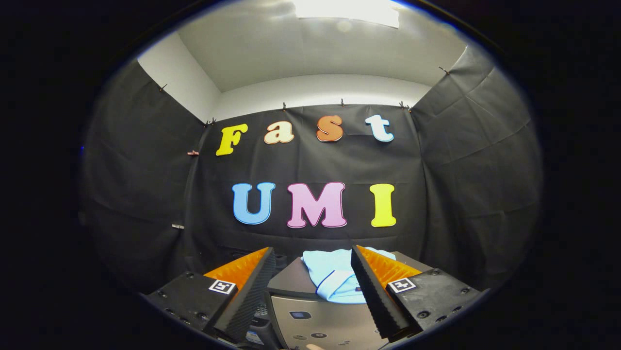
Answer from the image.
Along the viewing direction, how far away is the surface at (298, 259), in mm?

494 millimeters

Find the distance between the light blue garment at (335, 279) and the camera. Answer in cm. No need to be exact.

29 centimeters

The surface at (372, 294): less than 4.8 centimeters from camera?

no

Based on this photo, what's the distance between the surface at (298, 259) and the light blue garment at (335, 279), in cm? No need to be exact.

24 centimeters

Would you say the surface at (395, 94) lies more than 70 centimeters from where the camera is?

yes

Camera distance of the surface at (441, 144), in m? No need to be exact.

0.75 meters

